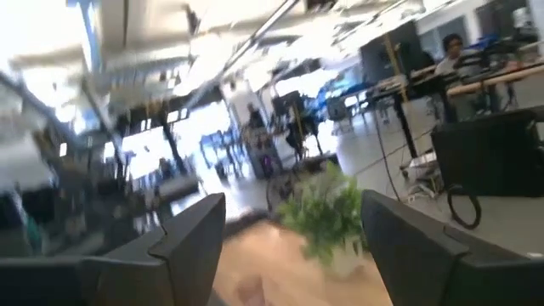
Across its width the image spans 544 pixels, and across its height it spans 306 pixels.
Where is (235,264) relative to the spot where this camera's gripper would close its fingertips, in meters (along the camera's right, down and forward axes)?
(-0.088, 0.232, 0.517)

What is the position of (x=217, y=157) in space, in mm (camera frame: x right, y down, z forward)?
(-964, 52, 5073)

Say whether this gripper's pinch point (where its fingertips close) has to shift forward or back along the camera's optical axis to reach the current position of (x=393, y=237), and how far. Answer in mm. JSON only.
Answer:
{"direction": "back", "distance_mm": 25}

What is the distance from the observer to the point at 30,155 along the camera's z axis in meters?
3.82

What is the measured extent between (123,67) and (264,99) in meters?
2.37

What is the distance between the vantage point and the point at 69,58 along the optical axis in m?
3.66

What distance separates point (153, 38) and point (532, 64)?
4.29 meters

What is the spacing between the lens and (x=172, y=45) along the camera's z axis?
171.58 inches

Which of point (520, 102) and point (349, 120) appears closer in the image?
point (520, 102)

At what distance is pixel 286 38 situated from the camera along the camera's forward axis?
5075mm

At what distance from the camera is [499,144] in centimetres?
193.9

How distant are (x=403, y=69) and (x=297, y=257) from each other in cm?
239.1

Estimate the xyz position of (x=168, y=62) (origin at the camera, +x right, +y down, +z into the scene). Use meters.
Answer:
(-1.697, -1.552, 4.619)

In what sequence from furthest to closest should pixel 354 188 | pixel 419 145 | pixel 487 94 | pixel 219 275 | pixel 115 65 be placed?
pixel 115 65 > pixel 419 145 > pixel 487 94 > pixel 219 275 > pixel 354 188

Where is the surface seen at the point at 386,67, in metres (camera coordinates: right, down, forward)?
(1.159, -0.868, 2.730)

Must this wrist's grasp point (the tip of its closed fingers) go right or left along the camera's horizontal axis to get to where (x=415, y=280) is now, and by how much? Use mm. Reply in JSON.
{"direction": "right", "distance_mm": 29}

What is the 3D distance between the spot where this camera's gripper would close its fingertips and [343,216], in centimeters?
34.4

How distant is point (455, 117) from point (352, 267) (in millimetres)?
2769

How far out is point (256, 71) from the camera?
16.658 feet

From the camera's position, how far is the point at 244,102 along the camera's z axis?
5.09m

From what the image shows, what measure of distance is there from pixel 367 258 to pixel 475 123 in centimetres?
214.1

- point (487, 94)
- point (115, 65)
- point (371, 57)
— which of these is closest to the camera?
point (487, 94)

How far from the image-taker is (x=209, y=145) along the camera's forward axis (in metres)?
5.05

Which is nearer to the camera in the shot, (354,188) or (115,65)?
(354,188)

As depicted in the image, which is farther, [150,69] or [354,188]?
[150,69]

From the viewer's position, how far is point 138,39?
393.1cm

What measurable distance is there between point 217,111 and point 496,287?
5.17 m
